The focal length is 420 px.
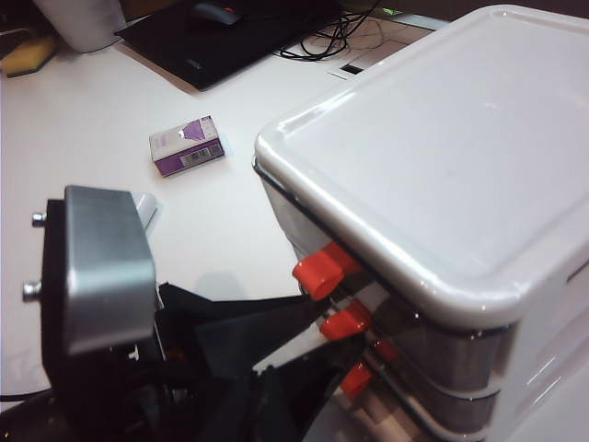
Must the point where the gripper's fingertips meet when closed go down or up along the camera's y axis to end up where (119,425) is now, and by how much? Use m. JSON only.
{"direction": "down", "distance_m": 0.040}

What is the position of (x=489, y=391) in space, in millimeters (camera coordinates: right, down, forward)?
(66, 60, 147)

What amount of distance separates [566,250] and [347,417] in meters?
0.18

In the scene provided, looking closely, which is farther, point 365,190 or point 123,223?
point 365,190

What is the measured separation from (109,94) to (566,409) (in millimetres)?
690

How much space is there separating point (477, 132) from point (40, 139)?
2.059ft

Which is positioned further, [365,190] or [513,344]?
[365,190]

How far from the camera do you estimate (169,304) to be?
0.652 feet

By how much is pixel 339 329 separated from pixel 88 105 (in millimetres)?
608

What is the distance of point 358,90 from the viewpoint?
0.657 ft

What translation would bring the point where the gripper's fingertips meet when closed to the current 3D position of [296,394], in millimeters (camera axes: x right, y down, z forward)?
(8, 39, 86)

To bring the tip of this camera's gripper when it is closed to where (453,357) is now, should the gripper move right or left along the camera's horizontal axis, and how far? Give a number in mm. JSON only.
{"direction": "right", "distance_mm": 57}

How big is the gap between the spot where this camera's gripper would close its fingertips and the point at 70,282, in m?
0.06

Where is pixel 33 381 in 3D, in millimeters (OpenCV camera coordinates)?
(-201, 122, 317)

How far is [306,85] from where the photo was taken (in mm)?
546

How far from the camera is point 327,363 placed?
0.19 meters

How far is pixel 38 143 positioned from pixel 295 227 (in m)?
0.56

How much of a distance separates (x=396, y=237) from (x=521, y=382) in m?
0.09

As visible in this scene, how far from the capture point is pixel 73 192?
13.5 cm

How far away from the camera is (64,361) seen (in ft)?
0.40

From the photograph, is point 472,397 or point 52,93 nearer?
point 472,397

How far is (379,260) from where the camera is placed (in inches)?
5.27

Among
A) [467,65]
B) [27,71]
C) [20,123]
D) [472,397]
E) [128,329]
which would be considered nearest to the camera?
[128,329]

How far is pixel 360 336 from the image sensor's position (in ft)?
0.66

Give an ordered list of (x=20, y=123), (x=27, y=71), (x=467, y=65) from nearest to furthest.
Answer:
(x=467, y=65), (x=20, y=123), (x=27, y=71)

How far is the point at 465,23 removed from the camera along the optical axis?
223 mm

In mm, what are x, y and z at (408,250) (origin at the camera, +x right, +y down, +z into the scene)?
(34, 9, 130)
